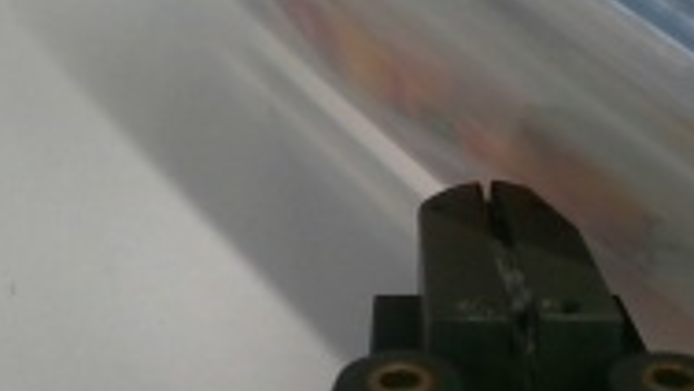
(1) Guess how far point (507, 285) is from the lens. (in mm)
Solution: 84mm from the camera.
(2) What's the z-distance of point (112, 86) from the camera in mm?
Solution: Around 174mm.
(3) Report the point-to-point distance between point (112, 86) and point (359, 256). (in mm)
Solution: About 66mm apart.
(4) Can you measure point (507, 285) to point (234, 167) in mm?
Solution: Straight line: 88mm.
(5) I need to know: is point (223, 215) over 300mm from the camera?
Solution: No
